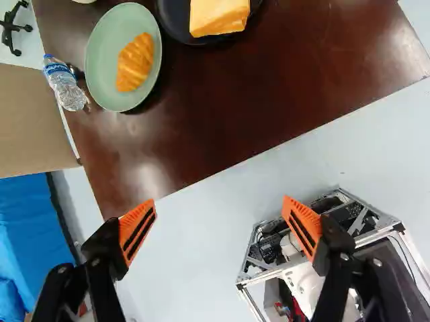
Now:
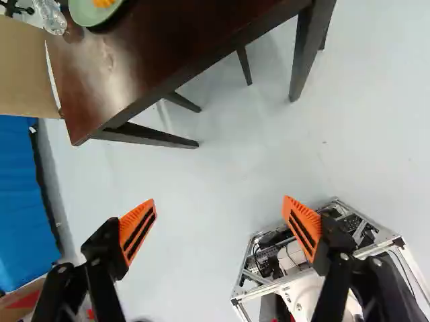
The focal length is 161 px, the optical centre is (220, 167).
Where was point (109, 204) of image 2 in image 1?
hidden
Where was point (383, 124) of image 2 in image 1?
[402, 156]
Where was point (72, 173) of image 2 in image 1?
[86, 195]
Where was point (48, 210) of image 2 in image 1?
[64, 230]
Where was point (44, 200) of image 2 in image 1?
[59, 220]
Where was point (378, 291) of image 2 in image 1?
on the gripper
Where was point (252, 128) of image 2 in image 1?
[267, 157]
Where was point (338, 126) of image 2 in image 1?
[355, 157]
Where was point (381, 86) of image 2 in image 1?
[401, 118]
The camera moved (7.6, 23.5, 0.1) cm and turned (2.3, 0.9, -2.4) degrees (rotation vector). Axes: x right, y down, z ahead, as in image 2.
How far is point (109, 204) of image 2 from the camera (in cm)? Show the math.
In image 1: hidden, so can't triangulate
Depth ≈ 143.3 cm
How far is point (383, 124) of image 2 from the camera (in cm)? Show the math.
In image 1: (402, 156)
Lens distortion: too large to triangulate
Depth ≈ 80.3 cm
